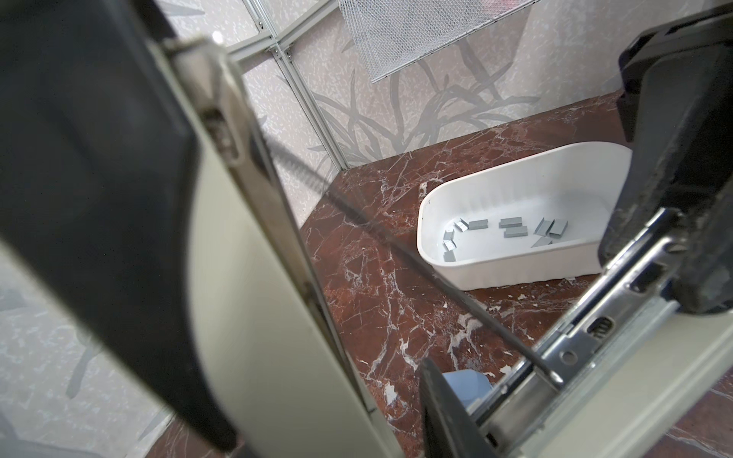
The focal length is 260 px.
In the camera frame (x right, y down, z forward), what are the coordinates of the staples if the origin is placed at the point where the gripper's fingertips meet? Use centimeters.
(21.0, -4.5, 26.2)
